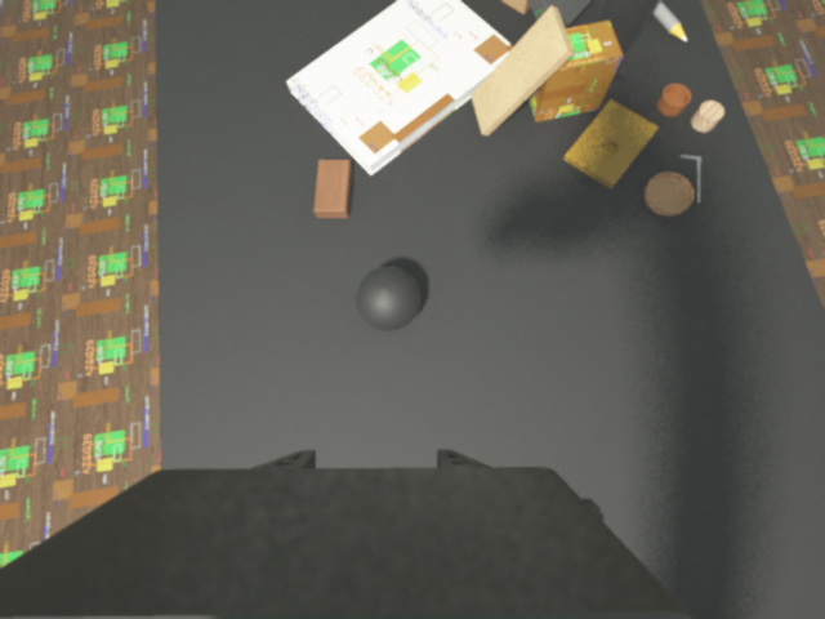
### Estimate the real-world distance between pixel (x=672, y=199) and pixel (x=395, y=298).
33.9 centimeters

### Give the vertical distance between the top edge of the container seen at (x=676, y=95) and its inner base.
1.3 centimeters

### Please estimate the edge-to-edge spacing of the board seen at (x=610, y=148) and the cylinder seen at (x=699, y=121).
4.4 centimeters

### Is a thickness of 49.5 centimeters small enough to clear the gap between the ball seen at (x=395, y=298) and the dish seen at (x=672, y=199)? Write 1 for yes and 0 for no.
0

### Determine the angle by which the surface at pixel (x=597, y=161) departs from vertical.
90°

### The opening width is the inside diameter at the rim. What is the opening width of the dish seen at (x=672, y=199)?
4.8 centimeters

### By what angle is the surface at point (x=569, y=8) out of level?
42°

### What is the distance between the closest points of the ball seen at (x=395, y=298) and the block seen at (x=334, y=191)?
8.8 centimeters

